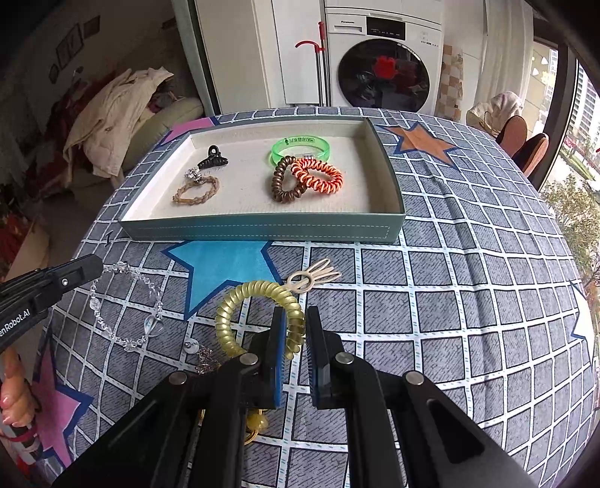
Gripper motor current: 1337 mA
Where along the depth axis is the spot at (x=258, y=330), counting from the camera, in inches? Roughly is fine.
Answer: 6in
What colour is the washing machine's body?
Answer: The washing machine's body is white.
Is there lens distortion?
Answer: Yes, strong wide-angle distortion
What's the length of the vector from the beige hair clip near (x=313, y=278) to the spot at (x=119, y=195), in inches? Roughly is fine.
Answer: 15in
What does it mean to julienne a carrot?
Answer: Cut it into thin matchsticks
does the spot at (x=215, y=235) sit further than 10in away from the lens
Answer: no
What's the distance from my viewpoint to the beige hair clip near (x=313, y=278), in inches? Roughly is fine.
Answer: 7in
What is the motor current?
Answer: 1337 mA
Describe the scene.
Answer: A robot gripper reaches over a table covered with a patterned cloth, where coiled hair ties, bracelets and a hair clip lie in and around a shallow tray. Another gripper arm comes in from the left. A front-loading washing machine stands in the background, with a window on the right.
